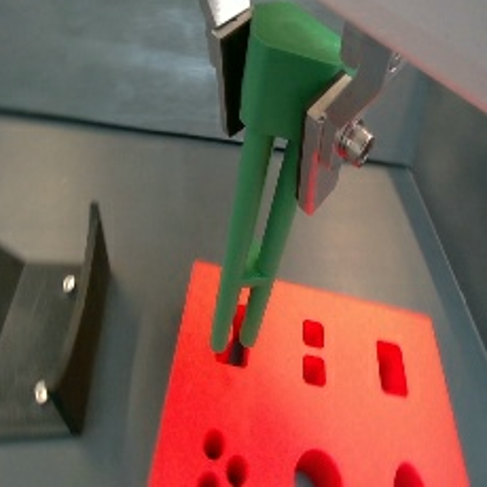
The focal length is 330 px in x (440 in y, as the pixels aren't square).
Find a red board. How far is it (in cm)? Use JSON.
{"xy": [335, 390], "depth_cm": 26.2}
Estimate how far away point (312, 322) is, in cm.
29.3
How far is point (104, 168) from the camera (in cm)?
40.2
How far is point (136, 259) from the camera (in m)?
0.347
